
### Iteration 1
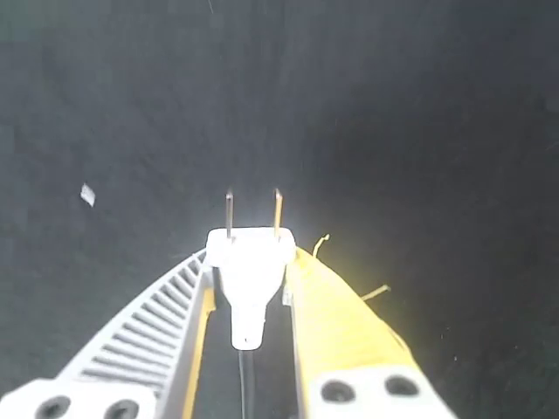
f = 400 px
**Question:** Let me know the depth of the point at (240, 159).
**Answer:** 172 millimeters

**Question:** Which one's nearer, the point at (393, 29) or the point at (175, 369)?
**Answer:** The point at (175, 369)

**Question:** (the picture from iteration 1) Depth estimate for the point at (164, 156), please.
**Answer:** 171 millimeters


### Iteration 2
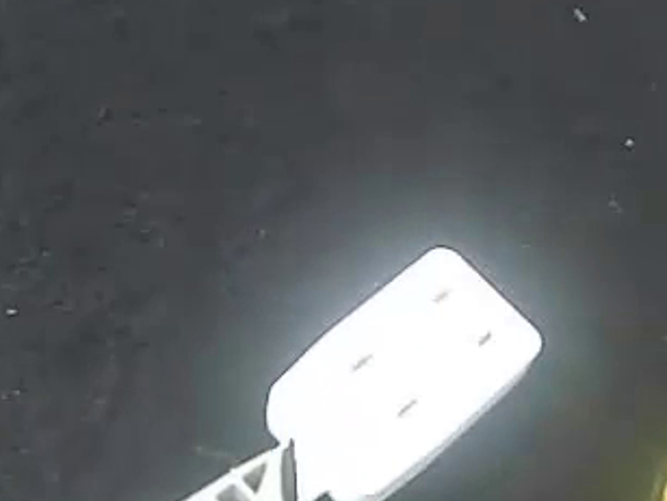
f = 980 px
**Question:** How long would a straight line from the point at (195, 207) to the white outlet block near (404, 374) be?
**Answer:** 68 millimeters


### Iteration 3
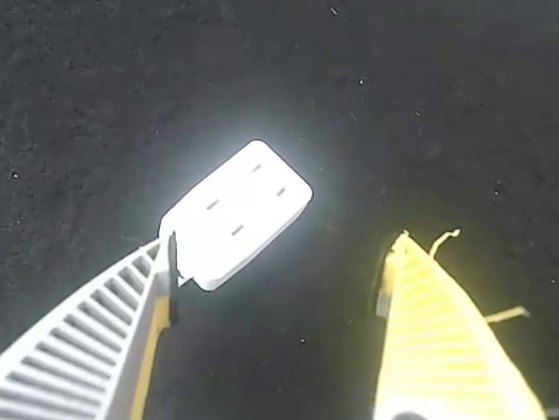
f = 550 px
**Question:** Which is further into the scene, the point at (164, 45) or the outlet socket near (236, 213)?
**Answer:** The point at (164, 45)


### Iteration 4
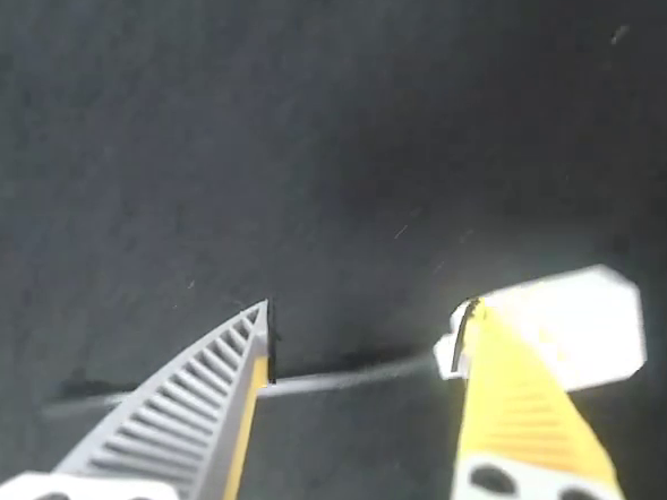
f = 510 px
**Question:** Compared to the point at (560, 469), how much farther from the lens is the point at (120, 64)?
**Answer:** 68 millimeters

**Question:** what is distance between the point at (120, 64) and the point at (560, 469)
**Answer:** 142 millimeters

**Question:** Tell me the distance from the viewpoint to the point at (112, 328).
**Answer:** 163 millimeters

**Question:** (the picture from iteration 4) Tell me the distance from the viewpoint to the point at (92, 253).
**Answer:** 157 millimeters

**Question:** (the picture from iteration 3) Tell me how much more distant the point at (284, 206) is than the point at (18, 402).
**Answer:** 106 millimeters

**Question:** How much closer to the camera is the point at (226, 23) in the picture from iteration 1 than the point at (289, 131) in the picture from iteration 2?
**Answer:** 76 millimeters

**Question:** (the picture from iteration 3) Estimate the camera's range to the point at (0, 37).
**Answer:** 215 millimeters

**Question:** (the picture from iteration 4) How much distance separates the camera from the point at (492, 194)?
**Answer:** 154 millimeters

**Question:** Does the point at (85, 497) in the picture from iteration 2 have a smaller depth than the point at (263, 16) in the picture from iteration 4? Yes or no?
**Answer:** No

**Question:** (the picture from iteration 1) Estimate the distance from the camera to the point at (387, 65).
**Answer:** 164 millimeters

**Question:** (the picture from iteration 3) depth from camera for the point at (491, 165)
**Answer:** 246 millimeters

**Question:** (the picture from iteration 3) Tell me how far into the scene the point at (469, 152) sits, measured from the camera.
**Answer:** 246 millimeters

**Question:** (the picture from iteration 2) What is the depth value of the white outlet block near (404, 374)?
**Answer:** 180 millimeters

